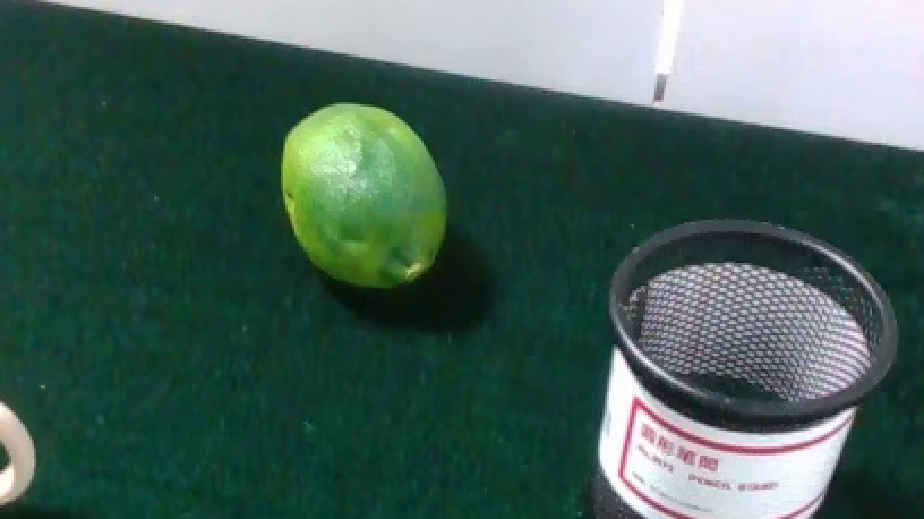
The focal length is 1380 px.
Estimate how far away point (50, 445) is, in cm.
49.6
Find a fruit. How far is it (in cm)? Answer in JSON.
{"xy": [363, 191], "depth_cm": 52.8}
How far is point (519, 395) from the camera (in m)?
0.528
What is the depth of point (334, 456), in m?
0.501
